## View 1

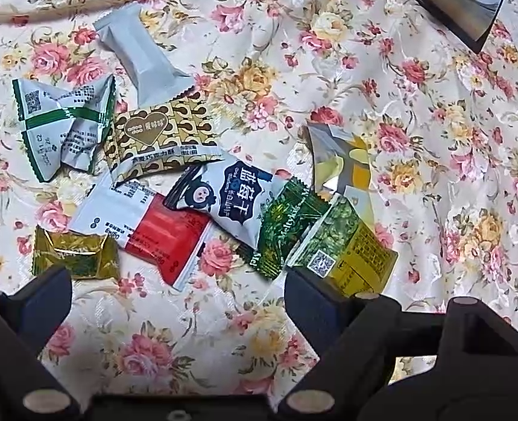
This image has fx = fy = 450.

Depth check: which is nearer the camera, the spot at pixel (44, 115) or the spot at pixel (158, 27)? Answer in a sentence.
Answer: It looks like the spot at pixel (44, 115) is nearer.
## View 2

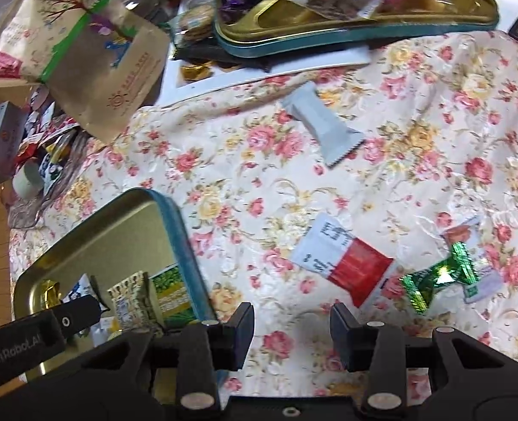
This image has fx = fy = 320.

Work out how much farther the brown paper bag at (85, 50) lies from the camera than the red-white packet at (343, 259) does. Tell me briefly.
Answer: 0.054 m, approximately.
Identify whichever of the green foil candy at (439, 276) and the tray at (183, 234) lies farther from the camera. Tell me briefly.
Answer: Probably the tray.
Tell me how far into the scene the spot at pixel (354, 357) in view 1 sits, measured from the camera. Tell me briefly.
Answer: Estimated at 0.074 m.
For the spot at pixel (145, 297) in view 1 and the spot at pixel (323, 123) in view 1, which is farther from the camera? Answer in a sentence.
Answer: The spot at pixel (323, 123) in view 1 is deeper.
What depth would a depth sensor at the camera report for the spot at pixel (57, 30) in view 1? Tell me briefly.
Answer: Roughly 0.281 m from the viewpoint.
